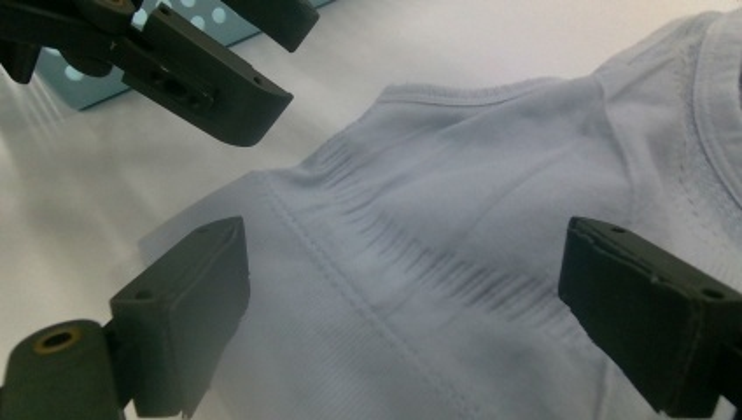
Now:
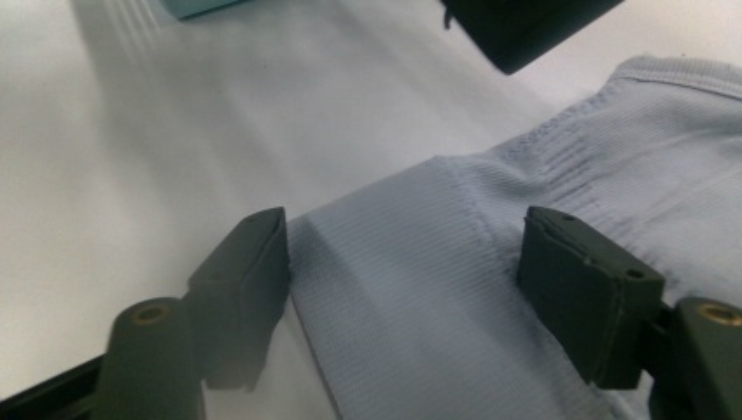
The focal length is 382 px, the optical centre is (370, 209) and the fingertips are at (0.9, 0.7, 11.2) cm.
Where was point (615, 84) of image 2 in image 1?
[372, 106]
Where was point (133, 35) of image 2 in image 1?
[42, 127]
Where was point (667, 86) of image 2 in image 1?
[399, 103]
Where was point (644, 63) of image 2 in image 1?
[388, 90]
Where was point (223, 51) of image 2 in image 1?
[114, 129]
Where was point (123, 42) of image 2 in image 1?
[34, 134]
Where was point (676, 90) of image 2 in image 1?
[405, 103]
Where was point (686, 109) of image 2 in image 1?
[408, 116]
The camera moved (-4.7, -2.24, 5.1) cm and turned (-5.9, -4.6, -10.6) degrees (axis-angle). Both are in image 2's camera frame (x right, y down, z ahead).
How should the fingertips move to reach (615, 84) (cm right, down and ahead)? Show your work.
Match in image 1: (372, 106)
Lens distortion: small
With the camera's turn undone = (372, 106) rotated by (5.9, 4.6, 10.6) degrees = (427, 67)
Shift in x = 427 − 615 = -188 px
Pixels from centre = 427 − 370 = 57 px
Depth = (focal length × move right − pixels from centre × move ahead) ÷ shift = (382 × (-4.7) − 57 × 5.1) ÷ (-188) = (-1795.4 − 290.7) ÷ (-188) = -2086.1 ÷ (-188) = 11.1 cm
Right of the camera = (x − centre x) × depth ÷ focal length = (615 − 370) × 11.1 ÷ 382 = 7.1 cm
Down from the camera = (y − centre y) × depth ÷ focal length = (84 − 209) × 11.1 ÷ 382 = -3.6 cm
Offset = (right, down, depth) − fingertips = (7.1, -3.6, 11.1) − (0.9, 0.7, 11.2) = (6.2, -4.3, -0.1) cm
Would closing now pinch that exact spot? no
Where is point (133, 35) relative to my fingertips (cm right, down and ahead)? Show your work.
Match in image 1: (42, 127)
Lens distortion: small, but the point shifts too little to triangulate reliably
Depth by eye ≈ 16.8 cm
Right of the camera = (x − centre x) × depth ÷ focal length = (133 − 370) × 16.8 ÷ 382 = -10.4 cm
Down from the camera = (y − centre y) × depth ÷ focal length = (35 − 209) × 16.8 ÷ 382 = -7.7 cm
Offset = (right, down, depth) − fingertips = (-10.4, -7.7, 16.8) − (0.9, 0.7, 11.2) = (-11.3, -8.4, 5.6) cm
Would closing now pinch that exact spot? no
